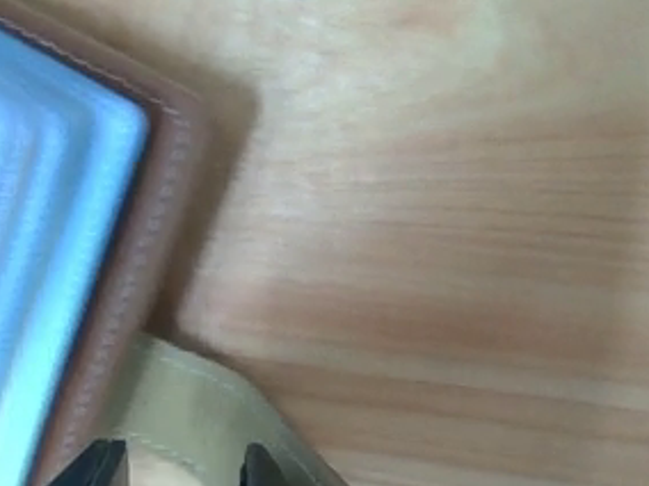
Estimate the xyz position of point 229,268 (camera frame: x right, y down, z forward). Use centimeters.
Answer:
(-1.6, 0.4, 15.8)

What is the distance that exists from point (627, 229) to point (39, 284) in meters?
0.085

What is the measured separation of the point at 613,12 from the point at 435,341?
0.052 metres

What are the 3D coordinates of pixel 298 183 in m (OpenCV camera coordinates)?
(-0.005, -0.009, 0.152)

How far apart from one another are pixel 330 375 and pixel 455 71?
5.1 cm

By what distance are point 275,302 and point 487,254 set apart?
0.034 metres

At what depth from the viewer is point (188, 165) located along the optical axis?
0.155 meters

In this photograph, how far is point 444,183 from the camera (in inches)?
5.73

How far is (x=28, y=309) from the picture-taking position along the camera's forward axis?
0.148 m

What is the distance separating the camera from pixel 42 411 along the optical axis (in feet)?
0.512

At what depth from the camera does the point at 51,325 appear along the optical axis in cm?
15.0

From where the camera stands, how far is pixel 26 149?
0.443ft

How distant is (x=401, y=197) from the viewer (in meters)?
0.148

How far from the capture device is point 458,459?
6.14 inches

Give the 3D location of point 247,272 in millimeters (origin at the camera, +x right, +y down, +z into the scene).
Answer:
(-13, 5, 158)

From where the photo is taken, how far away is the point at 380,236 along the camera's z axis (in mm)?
150
